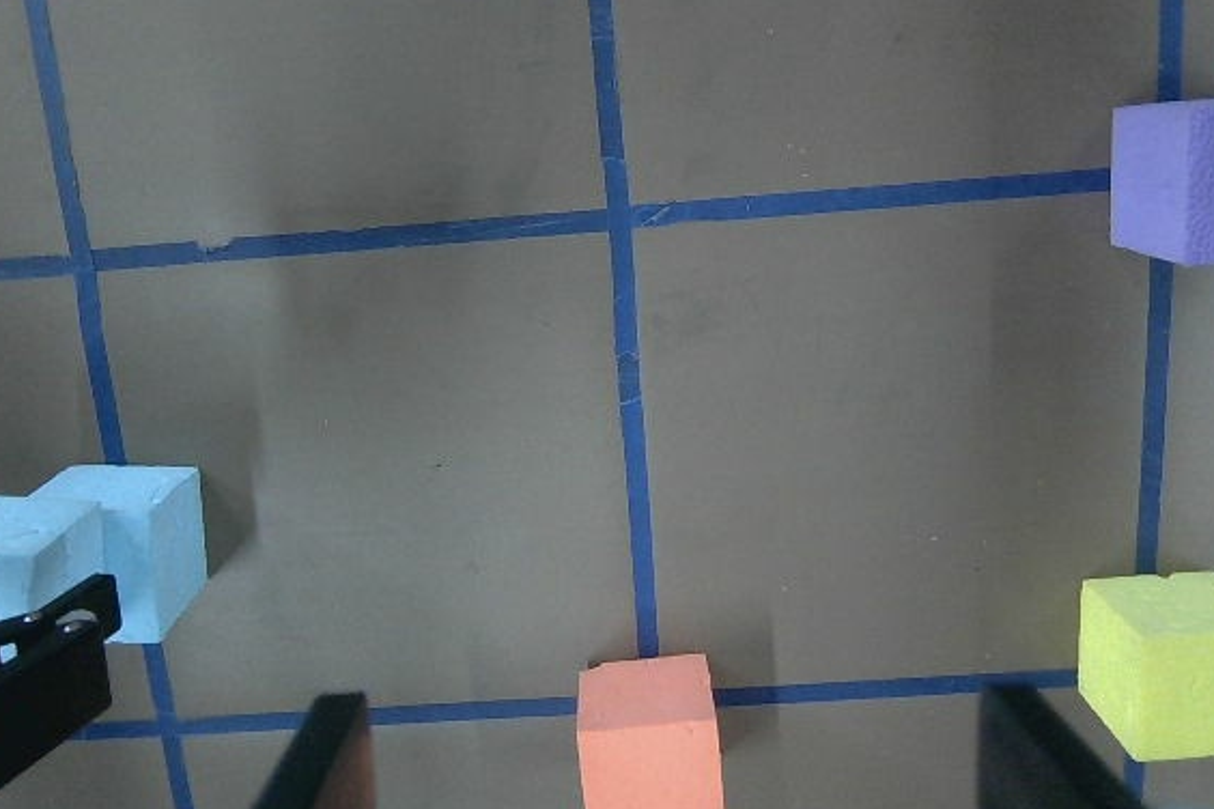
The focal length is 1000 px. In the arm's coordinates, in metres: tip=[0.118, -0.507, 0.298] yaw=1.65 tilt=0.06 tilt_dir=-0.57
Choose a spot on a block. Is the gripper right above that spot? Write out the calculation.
Block: at (644, 715)
Going straight down, the gripper lands at: (644, 375)
Gap right in the image ~ -0.003 m
Gap up in the image ~ -0.144 m
Image right, in the arm's axes = (cos(yaw), sin(yaw)) = (cos(1.65), sin(1.65)) = (-0.079, 0.997)
Image up, in the arm's axes = (-sin(yaw), cos(yaw)) = (-0.997, -0.079)
Move = gap right * image right + gap up * image up = -0.003 * (-0.079, 0.997) + (-0.144) * (-0.997, -0.079) = (0.144, 0.008) m
Goal = tip + move = (0.118, -0.507) + (0.144, 0.008) = (0.262, -0.499) m
Distance to move = sqrt(0.144**2 + 0.008**2) = 0.144 m
Lined up (within 0.02 m)? 0.144 >= 0.02, so no
